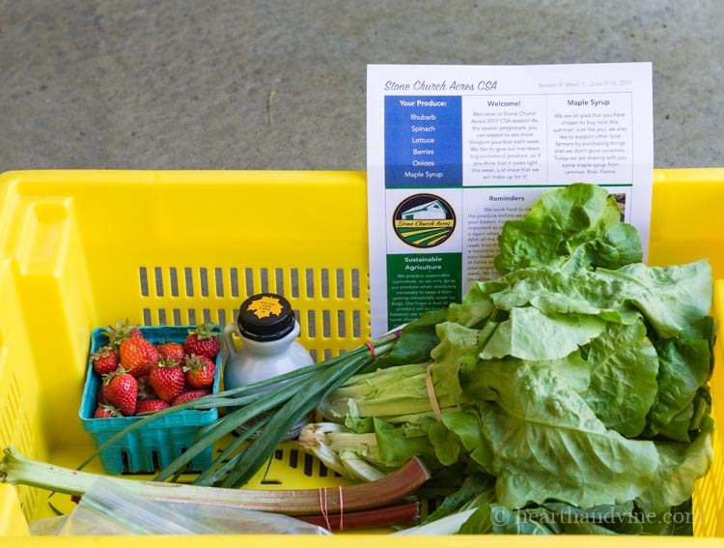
Prompt: Tell me how wide the green leafy vegetable seen at (556,384) is. Give it in millimeters.
Response: 204 mm

Prompt: Tell me the width of the black bottle cap seen at (265,317) in the real world. Give it in millimeters.
Response: 38 mm

Prompt: Compute the depth of the black bottle cap seen at (265,317) in camera coordinates. Give it in millimeters.
Response: 959 mm

